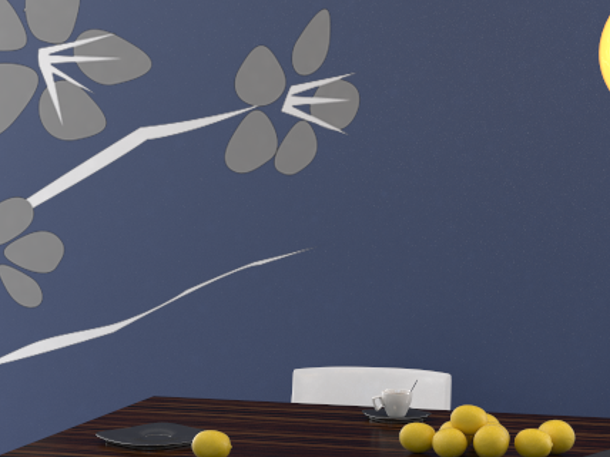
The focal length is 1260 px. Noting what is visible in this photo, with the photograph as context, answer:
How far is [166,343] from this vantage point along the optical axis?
4.63 m

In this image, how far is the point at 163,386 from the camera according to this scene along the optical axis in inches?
183

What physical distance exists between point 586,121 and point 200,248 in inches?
56.8

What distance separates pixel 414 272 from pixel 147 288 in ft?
3.24

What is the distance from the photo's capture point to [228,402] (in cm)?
350

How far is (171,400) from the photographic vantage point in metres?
3.52

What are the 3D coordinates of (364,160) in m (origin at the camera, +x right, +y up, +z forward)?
(0.21, 0.24, 4.41)

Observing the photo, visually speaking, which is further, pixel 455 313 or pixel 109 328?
pixel 109 328

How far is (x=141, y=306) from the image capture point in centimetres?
465

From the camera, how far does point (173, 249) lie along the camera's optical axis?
182 inches

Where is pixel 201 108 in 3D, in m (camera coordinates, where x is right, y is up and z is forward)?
(-0.37, 0.43, 4.57)

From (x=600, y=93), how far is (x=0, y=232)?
2253mm

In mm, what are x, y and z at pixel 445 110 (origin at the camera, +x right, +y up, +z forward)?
(483, 407, 4325)

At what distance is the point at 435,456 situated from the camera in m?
2.77

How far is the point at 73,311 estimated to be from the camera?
15.5 feet

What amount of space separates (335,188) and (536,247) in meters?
0.73

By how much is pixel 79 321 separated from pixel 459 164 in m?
1.52

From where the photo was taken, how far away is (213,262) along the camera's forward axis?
15.0 feet

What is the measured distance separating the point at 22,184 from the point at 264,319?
105 centimetres

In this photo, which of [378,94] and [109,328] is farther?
[109,328]
